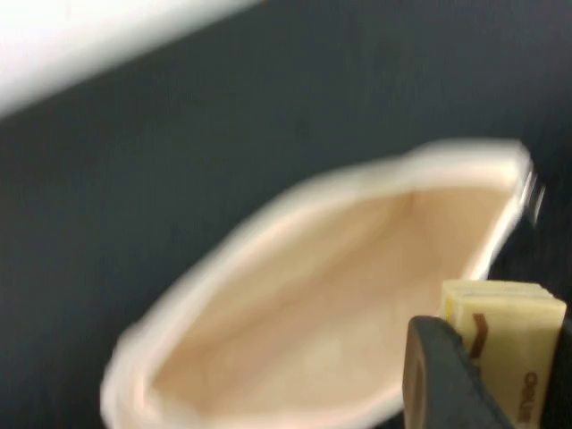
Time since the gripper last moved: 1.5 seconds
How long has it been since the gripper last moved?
1.5 seconds
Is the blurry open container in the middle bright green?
No, it is a pale cream or beige colour.
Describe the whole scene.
A pale, open container with a pointed end sits out of focus on a dark surface. In front of it at the lower right is a small yellowish block next to dark gripper fingers. A blurry white area fills the top left corner.
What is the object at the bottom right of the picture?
It looks like a small pale yellow block, possibly an eraser, with dark markings on it.
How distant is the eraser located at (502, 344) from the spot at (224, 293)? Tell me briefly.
I'd say 0.251 meters.
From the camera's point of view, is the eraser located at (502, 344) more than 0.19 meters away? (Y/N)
N
